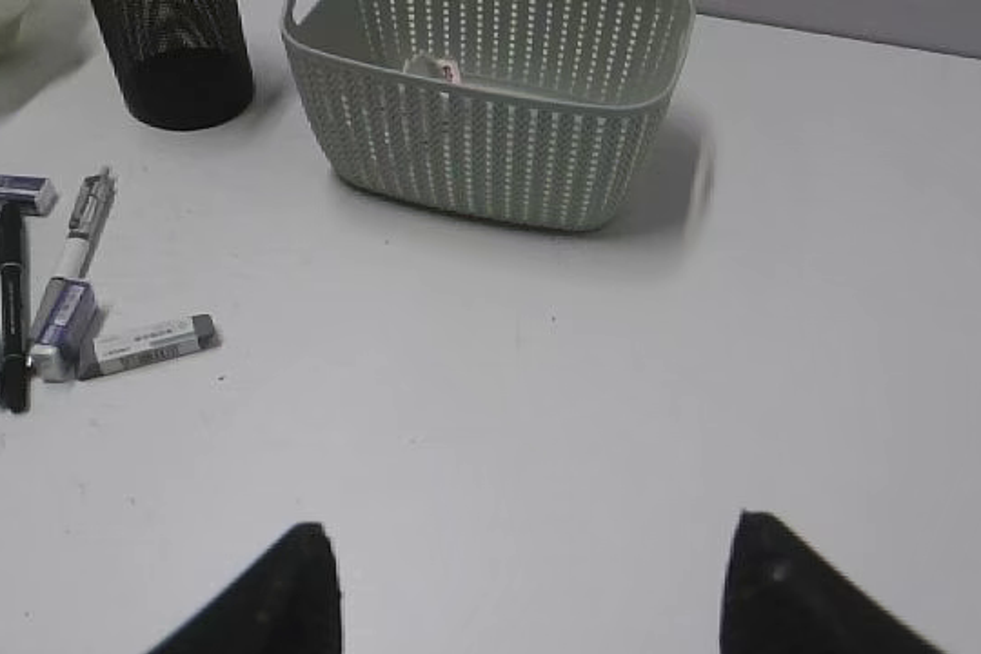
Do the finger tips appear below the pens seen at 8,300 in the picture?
yes

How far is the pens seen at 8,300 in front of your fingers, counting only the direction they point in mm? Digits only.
329

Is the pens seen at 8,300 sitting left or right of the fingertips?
left

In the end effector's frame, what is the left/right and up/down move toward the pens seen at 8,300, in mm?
253 left / 63 down

